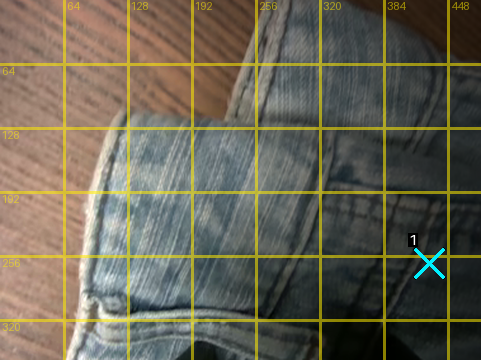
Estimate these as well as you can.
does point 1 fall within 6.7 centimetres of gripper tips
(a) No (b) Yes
b
